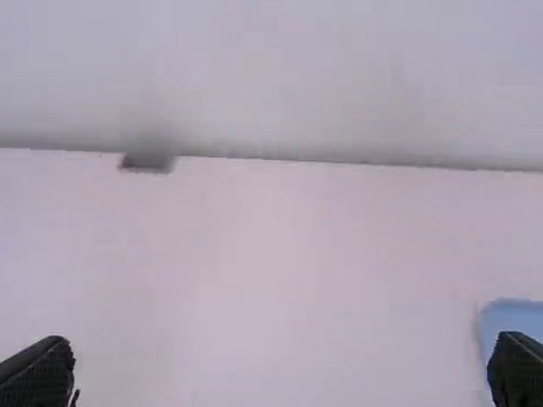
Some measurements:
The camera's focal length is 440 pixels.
> which of the surface at <209, 22> and the surface at <107, 375> does the camera see from farther away
surface at <209, 22>
> Tell me which of the surface at <514, 296> and the surface at <99, 142> is more distant from the lens.
surface at <99, 142>
> Depth estimate for the surface at <178, 112>, please. [m]
0.539
> Distance of the surface at <218, 228> from the lens, in m?
0.491
> How far is the surface at <178, 112> away from the surface at <107, 375>, in m?
0.304
> Checking: how far is the surface at <342, 93> from my camera right now, in m?
0.503
